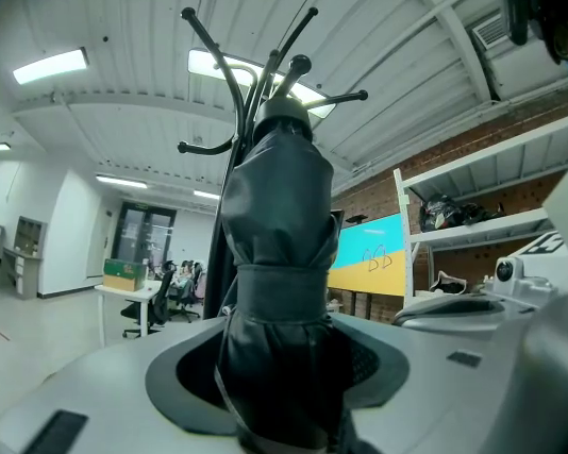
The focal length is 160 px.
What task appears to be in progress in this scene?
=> No manipulation task is evident, as nothing in view is visibly being handled.
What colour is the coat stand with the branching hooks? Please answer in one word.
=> Black
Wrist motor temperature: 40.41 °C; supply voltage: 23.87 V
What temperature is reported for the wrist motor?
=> The wrist motor temperature is reported as 40.41 °C.
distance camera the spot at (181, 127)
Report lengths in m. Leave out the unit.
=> 1.8
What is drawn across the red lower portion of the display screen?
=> The lower portion of the screen is yellow rather than red, and dark looping scribbles are drawn on it.
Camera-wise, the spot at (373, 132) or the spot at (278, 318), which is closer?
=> spot at (278, 318)
